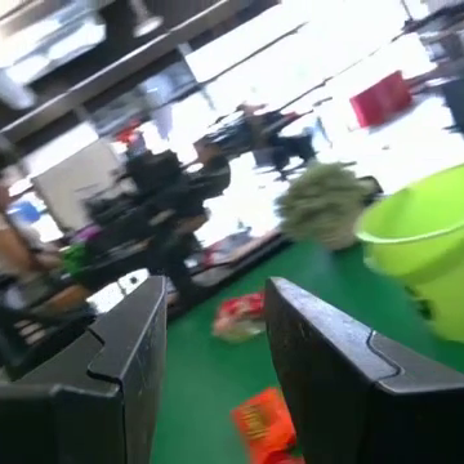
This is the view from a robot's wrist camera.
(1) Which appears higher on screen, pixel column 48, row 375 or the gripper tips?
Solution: the gripper tips
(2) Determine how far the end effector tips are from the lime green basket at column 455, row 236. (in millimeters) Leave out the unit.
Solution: 272
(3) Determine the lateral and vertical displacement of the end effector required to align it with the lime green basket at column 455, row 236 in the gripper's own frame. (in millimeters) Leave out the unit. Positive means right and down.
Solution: (188, 57)
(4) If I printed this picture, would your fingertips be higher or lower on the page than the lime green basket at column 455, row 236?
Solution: lower
